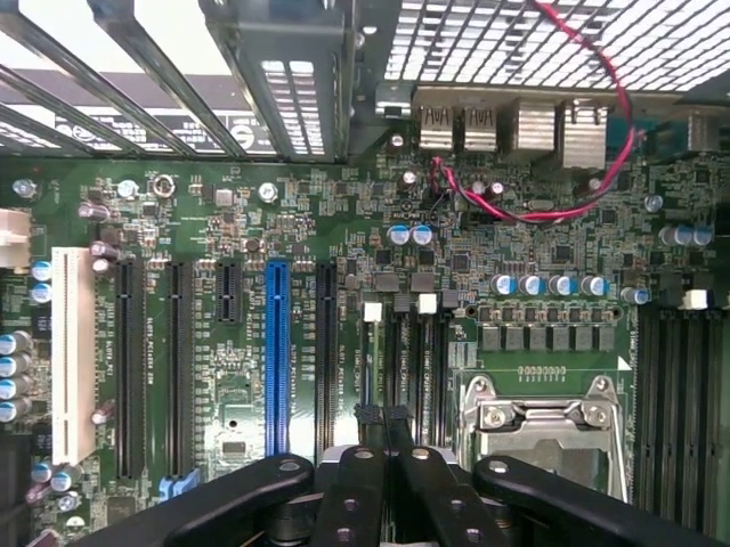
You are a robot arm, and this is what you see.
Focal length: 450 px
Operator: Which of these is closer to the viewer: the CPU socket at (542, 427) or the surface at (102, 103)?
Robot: surface at (102, 103)
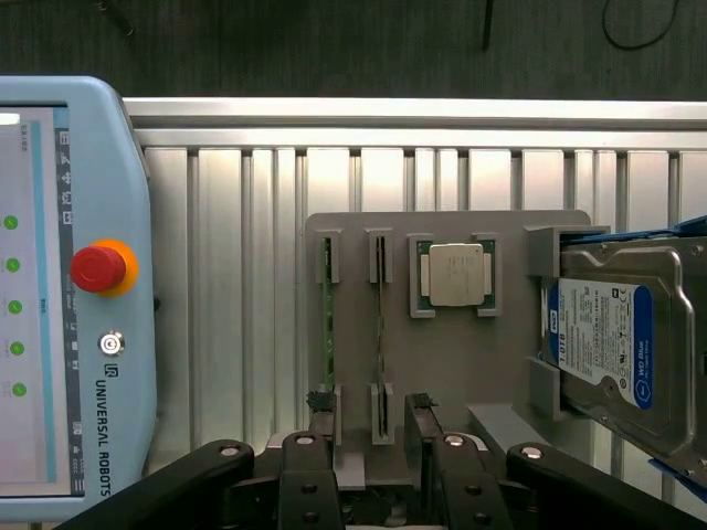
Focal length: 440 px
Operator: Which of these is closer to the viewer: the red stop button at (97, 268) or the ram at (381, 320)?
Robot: red stop button
